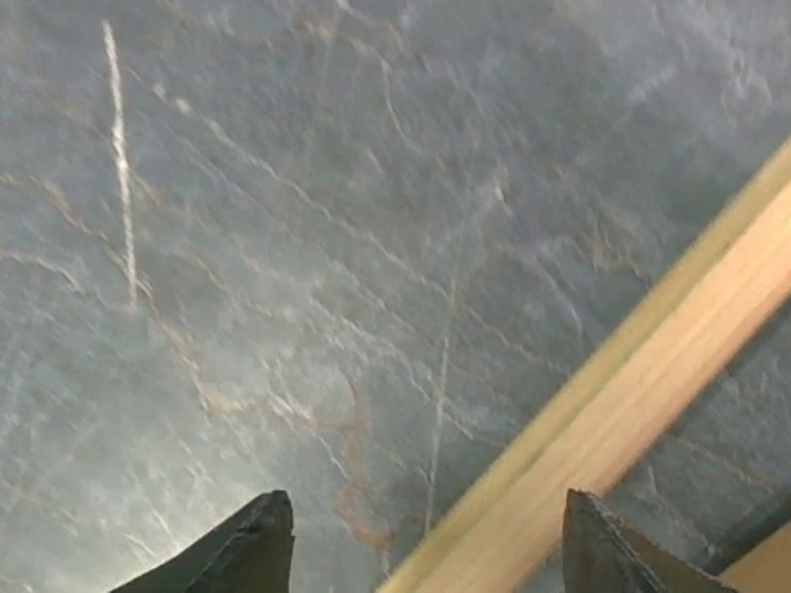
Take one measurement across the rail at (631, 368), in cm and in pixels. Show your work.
Actual span ~ 2.3 cm
Edge pixels: (604, 342), (680, 414)
Span in the image = sqrt((680 - 604)**2 + (414 - 342)**2) = 105 px
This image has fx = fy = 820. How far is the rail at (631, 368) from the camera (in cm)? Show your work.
Distance from the camera = focal length * actual span / span in the image = 820 * 2.3 / 105 = 18.0 cm
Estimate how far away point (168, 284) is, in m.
0.197
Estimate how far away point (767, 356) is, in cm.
17.8
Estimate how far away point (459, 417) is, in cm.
18.8
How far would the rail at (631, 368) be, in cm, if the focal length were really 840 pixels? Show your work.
Distance from the camera = focal length * actual span / span in the image = 840 * 2.3 / 105 = 18.4 cm
